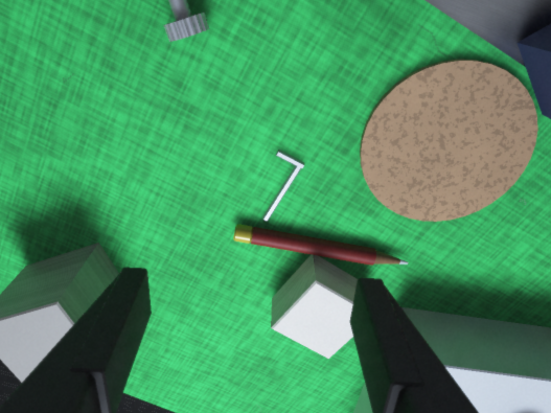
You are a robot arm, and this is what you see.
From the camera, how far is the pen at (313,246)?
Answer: Somewhere near 24.2 cm.
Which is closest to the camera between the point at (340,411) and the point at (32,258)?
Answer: Pretty sure it's the point at (32,258).
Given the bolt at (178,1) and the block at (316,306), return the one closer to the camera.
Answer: The bolt is closest.
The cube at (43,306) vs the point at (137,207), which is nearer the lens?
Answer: The cube at (43,306), I think.
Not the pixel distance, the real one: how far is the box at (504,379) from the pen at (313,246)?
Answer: Around 12.9 cm, point to point.
